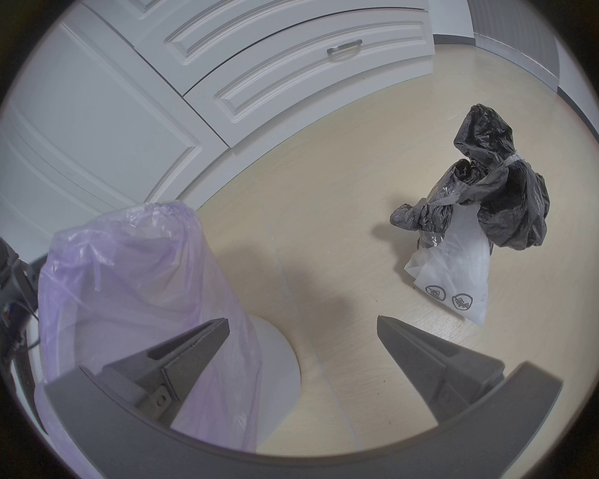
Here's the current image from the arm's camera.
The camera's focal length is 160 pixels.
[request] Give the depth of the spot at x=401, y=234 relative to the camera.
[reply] 21.1 centimeters
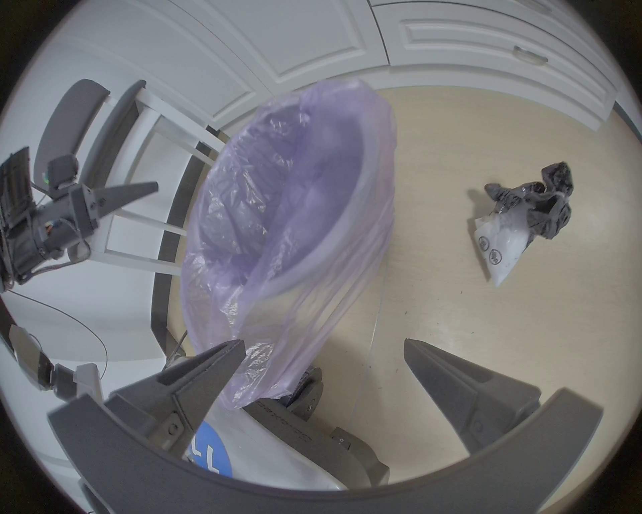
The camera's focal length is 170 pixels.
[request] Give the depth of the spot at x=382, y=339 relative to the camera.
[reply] 29.6 centimeters
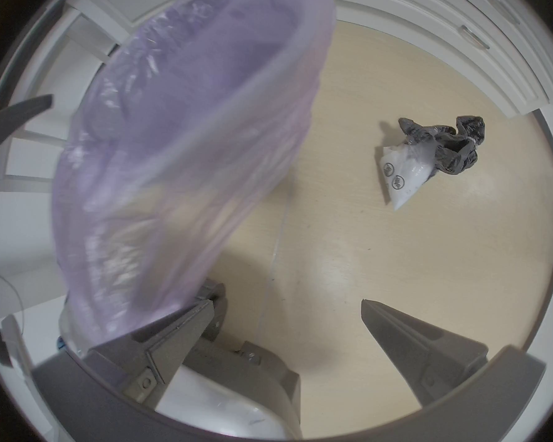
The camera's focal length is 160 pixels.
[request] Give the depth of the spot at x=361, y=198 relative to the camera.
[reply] 28.1 centimeters
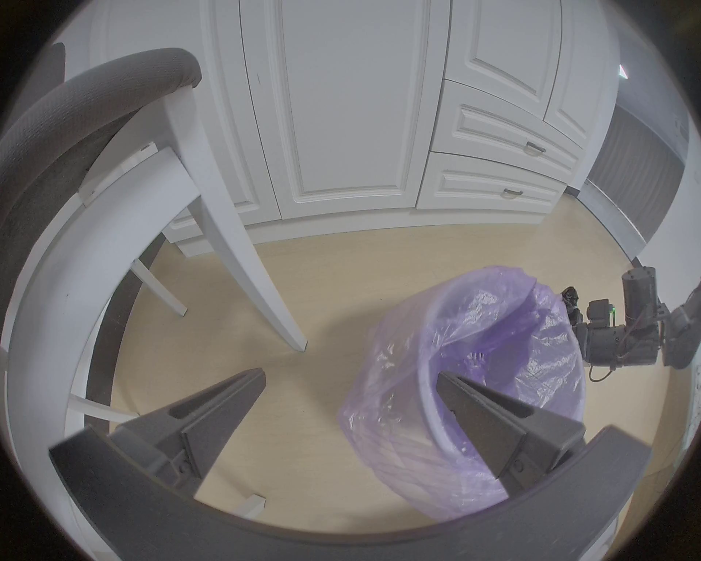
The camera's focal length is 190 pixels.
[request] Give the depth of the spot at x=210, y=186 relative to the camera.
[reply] 10.4 centimeters
